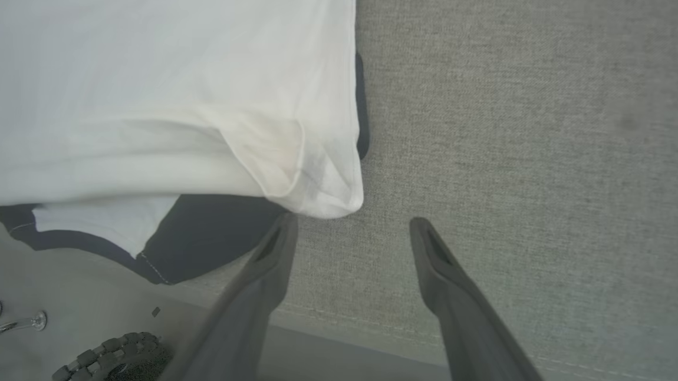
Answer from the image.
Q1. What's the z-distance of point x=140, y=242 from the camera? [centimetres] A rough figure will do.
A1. 18 cm

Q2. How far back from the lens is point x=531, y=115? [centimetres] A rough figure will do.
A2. 12 cm

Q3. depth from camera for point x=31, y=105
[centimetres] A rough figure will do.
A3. 19 cm

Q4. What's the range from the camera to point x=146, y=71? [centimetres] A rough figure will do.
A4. 17 cm

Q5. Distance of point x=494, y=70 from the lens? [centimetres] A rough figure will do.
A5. 13 cm

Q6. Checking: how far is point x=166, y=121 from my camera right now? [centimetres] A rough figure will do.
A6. 16 cm

